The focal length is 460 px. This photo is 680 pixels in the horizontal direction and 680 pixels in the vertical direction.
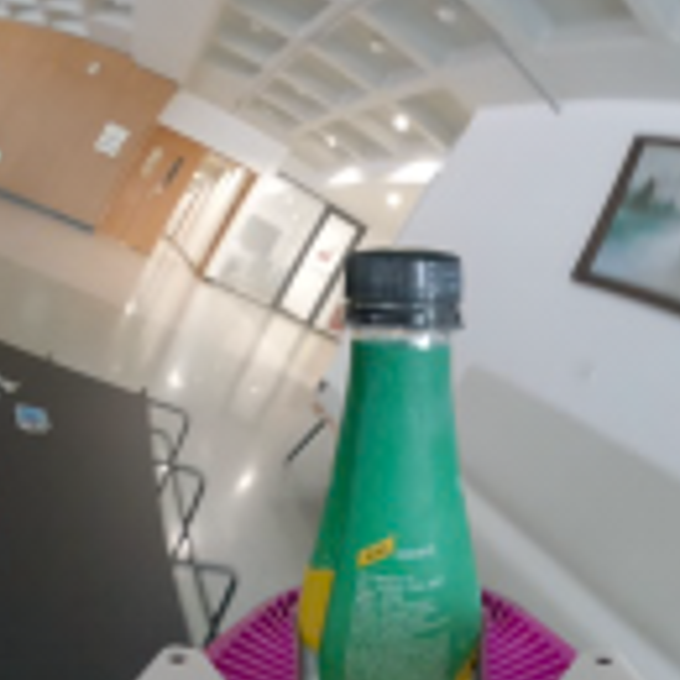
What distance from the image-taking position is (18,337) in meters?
1.825

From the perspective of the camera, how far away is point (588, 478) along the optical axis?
1440 millimetres

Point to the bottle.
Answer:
(394, 536)

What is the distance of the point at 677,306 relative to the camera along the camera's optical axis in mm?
1649

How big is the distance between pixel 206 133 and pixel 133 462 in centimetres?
773.9

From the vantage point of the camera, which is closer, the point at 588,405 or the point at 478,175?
the point at 588,405

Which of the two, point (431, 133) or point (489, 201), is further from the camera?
point (431, 133)

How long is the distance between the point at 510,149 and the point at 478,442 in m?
2.383

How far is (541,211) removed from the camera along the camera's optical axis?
8.588ft

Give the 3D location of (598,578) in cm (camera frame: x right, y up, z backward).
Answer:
(87.1, -78.2, -121.0)

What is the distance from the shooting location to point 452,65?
3319 millimetres

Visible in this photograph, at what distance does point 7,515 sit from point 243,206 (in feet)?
25.507

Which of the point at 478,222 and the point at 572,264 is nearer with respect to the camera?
the point at 572,264

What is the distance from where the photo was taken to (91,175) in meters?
6.230

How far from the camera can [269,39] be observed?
4663 millimetres

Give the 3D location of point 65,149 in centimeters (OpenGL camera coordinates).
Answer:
(-446.2, 325.9, -584.2)

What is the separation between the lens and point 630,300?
1880 millimetres

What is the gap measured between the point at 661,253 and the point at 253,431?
2238 mm
